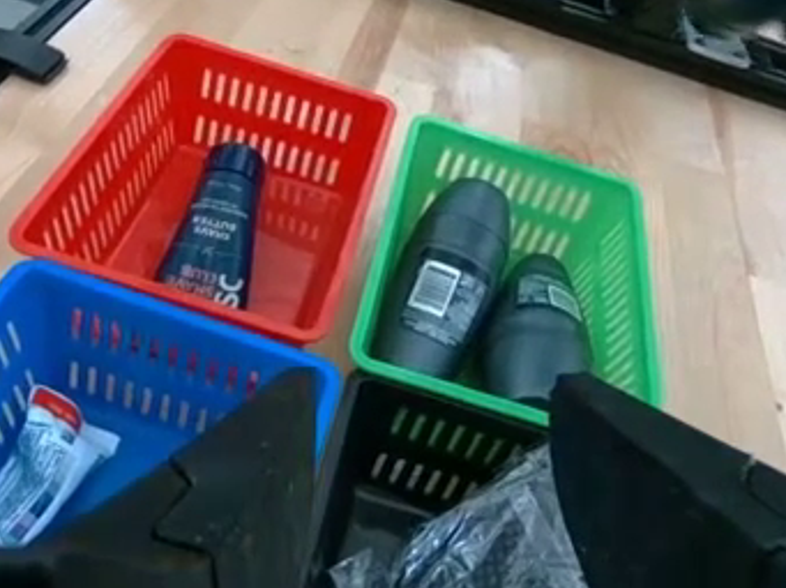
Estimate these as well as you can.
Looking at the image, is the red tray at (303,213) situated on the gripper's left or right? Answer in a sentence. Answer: Compared with the jaws, the red tray at (303,213) is off to the left.
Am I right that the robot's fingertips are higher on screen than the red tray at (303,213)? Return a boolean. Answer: False.
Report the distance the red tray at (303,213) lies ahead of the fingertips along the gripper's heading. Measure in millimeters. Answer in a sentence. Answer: Projected onto the approach axis, the distance from the fingertips to the red tray at (303,213) comes to 261 mm.
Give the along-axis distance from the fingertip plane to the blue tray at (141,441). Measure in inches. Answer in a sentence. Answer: Along the tool axis, the blue tray at (141,441) sits beyond the tool tip by 5.3 in.
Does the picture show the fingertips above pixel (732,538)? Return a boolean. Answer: True.
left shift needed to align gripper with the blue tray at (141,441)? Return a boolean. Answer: true
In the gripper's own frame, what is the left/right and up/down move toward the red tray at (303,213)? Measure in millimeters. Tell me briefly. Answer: You'd move 39 mm to the left and 50 mm down.
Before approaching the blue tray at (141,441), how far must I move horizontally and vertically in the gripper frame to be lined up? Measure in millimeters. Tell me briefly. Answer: You'd move 90 mm to the left and 99 mm down.
